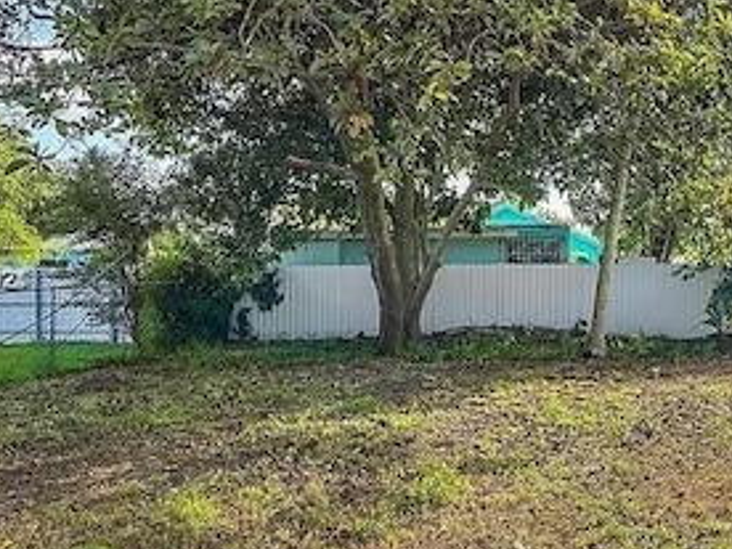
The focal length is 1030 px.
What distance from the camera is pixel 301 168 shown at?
1245cm

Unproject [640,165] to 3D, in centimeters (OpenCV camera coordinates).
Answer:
(287, -114, 1055)

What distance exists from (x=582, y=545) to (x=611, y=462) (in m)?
1.35

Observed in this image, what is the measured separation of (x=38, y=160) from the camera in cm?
878

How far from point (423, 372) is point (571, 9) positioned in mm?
4760

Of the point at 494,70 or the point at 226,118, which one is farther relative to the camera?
the point at 226,118

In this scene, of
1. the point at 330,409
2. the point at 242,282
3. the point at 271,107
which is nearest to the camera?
the point at 330,409

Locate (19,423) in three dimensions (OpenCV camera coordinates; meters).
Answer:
(-2.39, 1.05, 7.78)

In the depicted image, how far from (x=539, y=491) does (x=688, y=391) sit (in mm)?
3494

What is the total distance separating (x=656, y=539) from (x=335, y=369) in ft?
20.4

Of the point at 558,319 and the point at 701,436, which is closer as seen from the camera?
the point at 701,436

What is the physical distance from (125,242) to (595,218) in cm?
621

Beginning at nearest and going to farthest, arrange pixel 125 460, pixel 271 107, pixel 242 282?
pixel 125 460 < pixel 271 107 < pixel 242 282

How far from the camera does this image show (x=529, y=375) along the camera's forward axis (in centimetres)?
970

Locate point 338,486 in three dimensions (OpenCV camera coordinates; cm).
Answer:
(-13, 111, 547)

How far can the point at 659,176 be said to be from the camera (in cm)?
1030

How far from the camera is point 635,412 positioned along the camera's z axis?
23.7 feet

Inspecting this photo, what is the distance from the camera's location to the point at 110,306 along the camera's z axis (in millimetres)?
13875

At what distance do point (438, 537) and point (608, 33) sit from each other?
149 inches

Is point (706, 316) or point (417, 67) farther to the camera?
point (706, 316)

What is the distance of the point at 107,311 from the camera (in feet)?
45.7

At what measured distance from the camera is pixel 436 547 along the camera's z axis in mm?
4521

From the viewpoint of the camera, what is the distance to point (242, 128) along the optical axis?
12624mm
